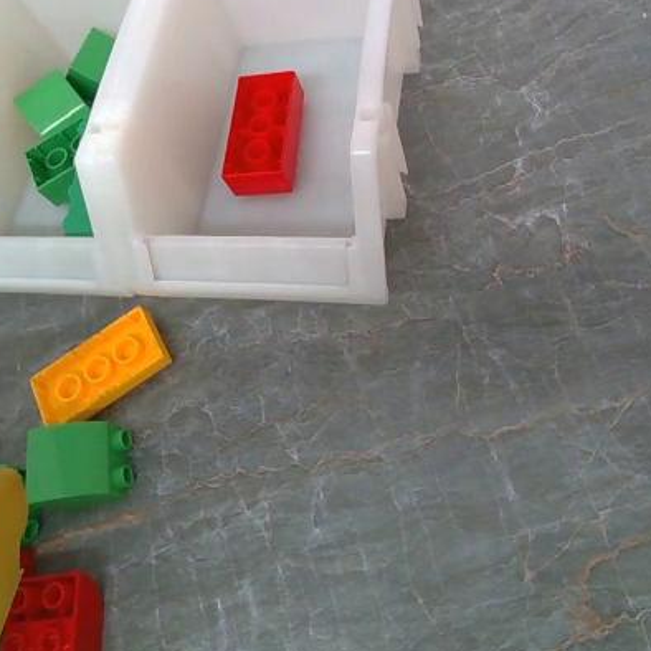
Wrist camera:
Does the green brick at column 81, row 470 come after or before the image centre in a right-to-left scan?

after

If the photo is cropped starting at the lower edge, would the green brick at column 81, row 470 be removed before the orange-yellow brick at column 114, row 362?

yes

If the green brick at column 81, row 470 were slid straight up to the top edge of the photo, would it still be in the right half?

no

